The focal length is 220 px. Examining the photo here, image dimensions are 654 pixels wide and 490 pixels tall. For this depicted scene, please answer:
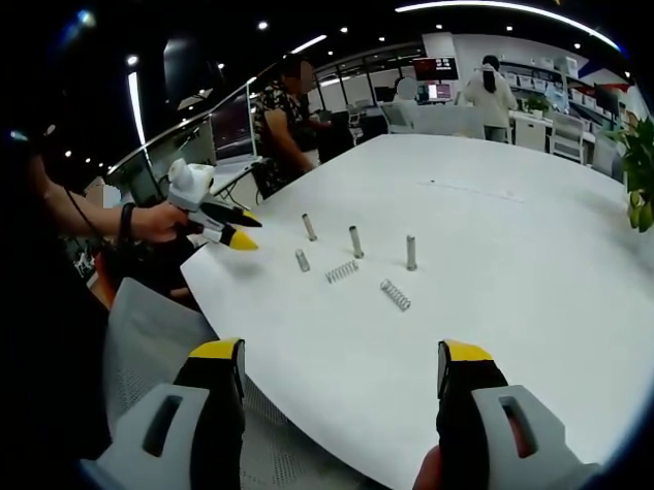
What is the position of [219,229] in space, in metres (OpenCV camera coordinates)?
(-0.176, -0.026, 0.328)

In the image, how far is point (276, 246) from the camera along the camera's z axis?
46.3 centimetres

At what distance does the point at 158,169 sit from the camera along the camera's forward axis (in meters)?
4.164

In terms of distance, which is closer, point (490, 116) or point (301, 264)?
point (301, 264)

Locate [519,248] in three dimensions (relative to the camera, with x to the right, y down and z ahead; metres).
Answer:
(0.321, 0.004, 0.262)

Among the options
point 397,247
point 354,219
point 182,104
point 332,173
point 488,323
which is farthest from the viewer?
point 182,104

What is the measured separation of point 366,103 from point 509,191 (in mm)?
5752

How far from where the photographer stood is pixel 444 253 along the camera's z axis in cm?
31.3

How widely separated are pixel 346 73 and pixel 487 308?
6352 mm

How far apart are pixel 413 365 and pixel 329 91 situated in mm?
6358

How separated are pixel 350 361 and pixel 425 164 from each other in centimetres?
62.8

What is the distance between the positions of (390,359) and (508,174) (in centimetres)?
62.3

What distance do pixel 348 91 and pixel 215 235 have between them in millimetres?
6126

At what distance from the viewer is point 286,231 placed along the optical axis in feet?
1.641

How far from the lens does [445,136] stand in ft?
2.860

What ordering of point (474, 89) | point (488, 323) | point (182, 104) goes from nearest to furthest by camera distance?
point (488, 323)
point (474, 89)
point (182, 104)

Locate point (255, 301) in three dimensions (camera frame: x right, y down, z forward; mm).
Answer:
(-120, 95, 346)

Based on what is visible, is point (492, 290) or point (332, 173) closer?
point (492, 290)

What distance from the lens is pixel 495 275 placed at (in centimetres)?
24.5

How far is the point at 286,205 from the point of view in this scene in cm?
62.2

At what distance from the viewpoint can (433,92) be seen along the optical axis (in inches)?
92.06

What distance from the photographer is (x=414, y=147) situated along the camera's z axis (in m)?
0.803

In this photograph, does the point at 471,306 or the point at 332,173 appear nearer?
the point at 471,306
